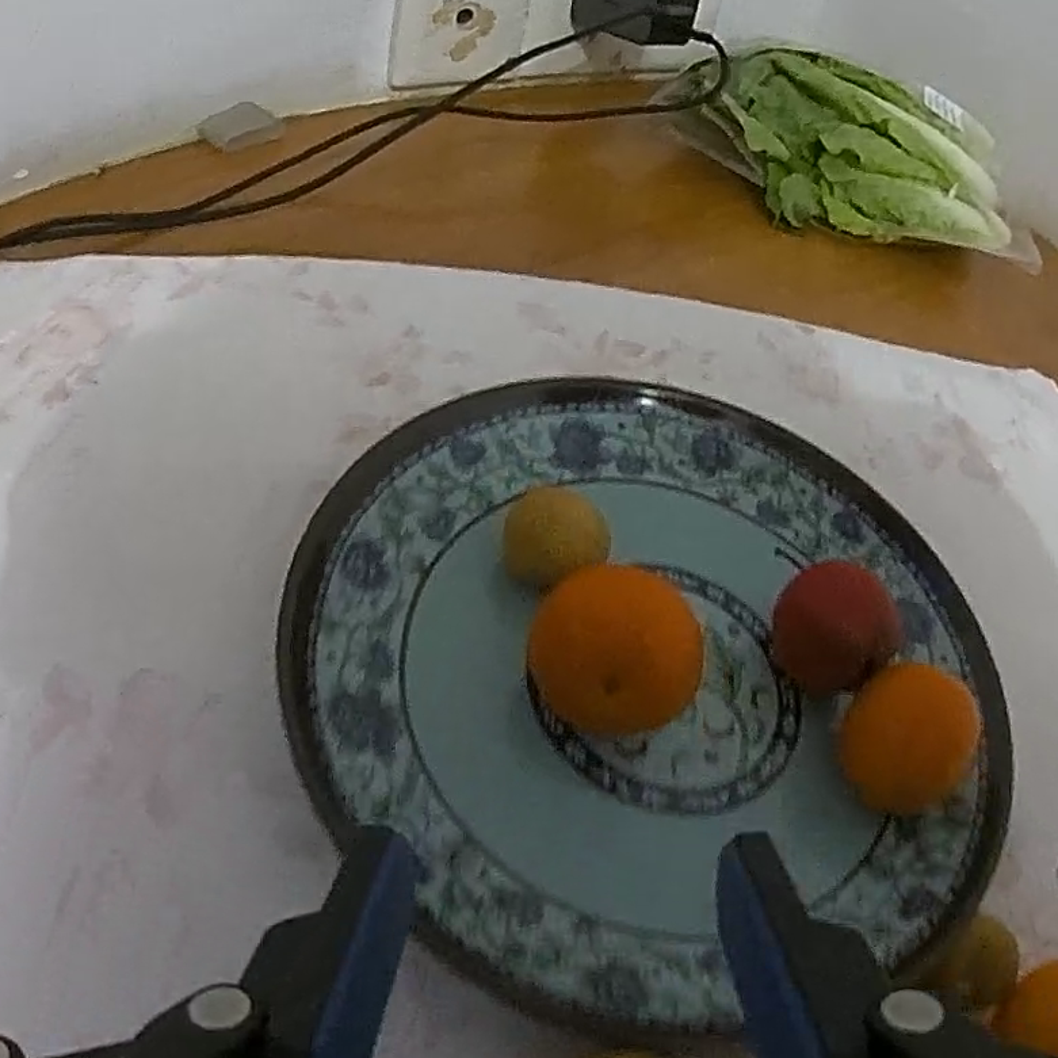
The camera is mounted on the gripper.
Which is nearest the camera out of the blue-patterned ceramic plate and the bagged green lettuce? blue-patterned ceramic plate
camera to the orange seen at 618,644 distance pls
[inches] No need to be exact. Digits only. 6
